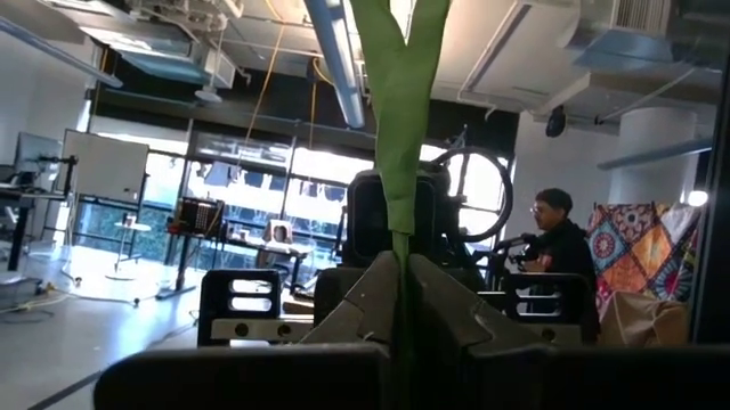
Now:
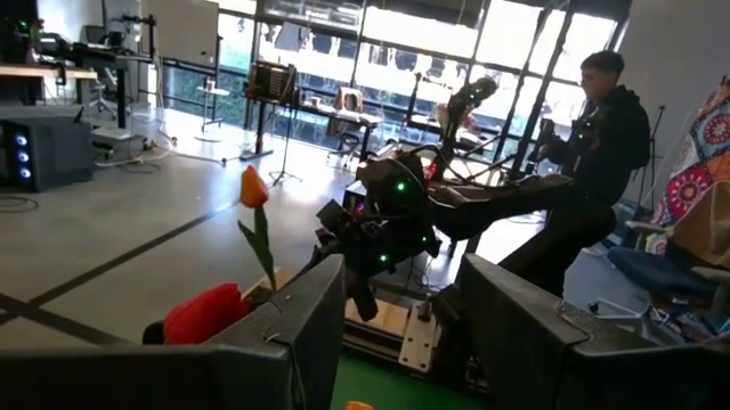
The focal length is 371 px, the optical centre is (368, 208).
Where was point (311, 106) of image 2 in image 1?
[240, 239]
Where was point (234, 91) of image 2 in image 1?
[158, 225]
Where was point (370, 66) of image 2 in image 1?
[300, 198]
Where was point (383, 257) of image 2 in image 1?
moved
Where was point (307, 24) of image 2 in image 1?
[237, 162]
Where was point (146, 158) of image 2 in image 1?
[36, 304]
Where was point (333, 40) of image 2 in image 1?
[265, 175]
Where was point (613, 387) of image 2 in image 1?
on the gripper
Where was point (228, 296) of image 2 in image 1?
moved
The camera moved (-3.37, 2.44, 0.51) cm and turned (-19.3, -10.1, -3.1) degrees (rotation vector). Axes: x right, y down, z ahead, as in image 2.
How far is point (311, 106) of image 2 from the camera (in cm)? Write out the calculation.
In image 1: (240, 239)
Lens distortion: small
With the camera's turn undone = (240, 239) rotated by (19.3, 10.1, 3.1) degrees = (309, 108)
Disparity in x = 309 - 311 = -2 px, too small to triangulate
Estimated depth ~ 412.7 cm
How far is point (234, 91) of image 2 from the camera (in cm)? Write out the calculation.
In image 1: (158, 225)
Lens distortion: small
With the camera's turn undone = (158, 225) rotated by (19.3, 10.1, 3.1) degrees = (233, 91)
Disparity in x = 233 - 234 = -1 px, too small to triangulate
Estimated depth ~ 480.4 cm
